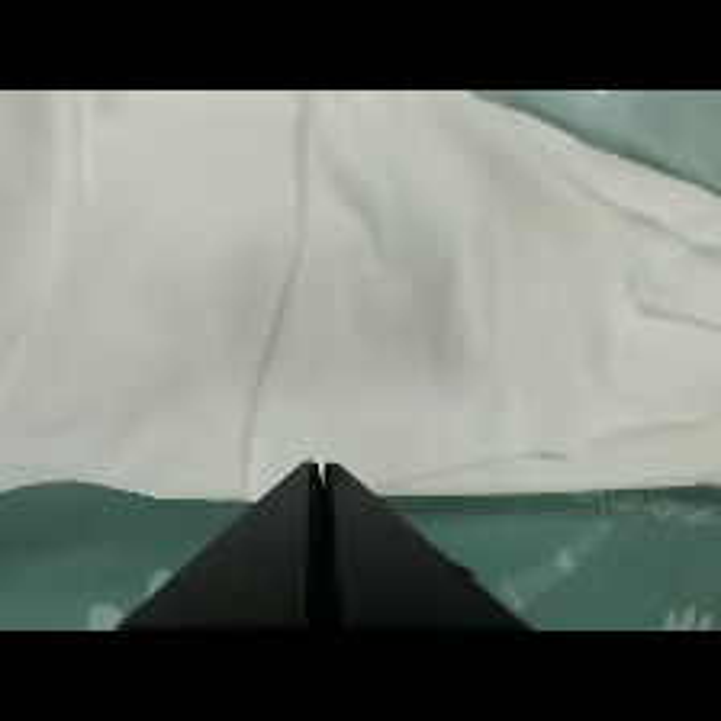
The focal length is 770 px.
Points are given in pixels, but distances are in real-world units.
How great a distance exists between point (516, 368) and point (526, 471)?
0.050m

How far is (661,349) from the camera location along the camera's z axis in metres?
0.407

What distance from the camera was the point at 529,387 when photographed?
0.354 metres

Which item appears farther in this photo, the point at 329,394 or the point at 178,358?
the point at 329,394

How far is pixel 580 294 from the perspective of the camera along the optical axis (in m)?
0.367

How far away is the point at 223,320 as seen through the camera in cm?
26.5

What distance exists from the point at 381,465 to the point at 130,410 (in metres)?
0.107

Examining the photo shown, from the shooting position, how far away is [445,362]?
0.324 metres

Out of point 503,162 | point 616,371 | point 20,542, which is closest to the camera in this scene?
point 20,542

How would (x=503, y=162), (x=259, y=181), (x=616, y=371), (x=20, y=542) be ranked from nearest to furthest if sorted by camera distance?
(x=20, y=542)
(x=259, y=181)
(x=503, y=162)
(x=616, y=371)

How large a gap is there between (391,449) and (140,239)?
13.0cm

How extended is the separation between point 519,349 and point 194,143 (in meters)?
0.172

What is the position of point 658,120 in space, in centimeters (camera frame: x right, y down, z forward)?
(16.0, -12.6, 38.5)

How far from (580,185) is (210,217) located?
0.188m

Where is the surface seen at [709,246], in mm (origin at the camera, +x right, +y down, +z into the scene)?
(203, -69, 421)

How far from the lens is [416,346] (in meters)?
0.314

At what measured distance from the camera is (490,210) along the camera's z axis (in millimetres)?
329

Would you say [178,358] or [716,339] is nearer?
[178,358]

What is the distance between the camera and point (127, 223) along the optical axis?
244 millimetres

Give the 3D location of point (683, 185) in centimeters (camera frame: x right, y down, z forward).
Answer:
(18.1, -9.8, 40.3)

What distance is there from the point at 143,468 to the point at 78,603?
0.047m

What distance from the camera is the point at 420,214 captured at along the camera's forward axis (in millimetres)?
308
